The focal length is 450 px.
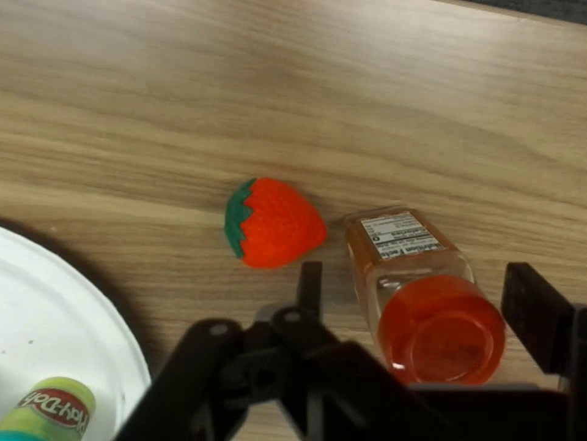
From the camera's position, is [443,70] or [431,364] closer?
[431,364]

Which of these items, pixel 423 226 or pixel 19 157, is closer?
pixel 423 226

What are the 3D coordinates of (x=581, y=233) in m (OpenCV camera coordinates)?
(0.174, 0.008, 0.256)

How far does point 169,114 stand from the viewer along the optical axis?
0.230 metres

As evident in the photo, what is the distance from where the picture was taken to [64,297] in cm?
23.9

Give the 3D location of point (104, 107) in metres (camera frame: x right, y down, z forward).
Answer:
(-0.092, -0.055, 0.229)

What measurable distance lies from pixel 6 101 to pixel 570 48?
28.3 centimetres

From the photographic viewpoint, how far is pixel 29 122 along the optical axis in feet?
0.754

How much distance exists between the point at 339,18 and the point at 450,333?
157 millimetres

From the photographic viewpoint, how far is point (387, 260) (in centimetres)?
18.1

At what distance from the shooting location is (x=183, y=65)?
0.224m

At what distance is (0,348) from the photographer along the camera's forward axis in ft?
0.871

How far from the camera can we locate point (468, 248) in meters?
0.257

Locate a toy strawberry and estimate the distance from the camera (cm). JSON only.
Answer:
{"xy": [279, 228], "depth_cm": 20.5}

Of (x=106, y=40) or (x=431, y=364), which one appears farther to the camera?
(x=106, y=40)

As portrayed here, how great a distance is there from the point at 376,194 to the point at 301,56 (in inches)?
3.23

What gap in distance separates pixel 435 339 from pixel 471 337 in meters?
0.013

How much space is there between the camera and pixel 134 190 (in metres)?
0.241
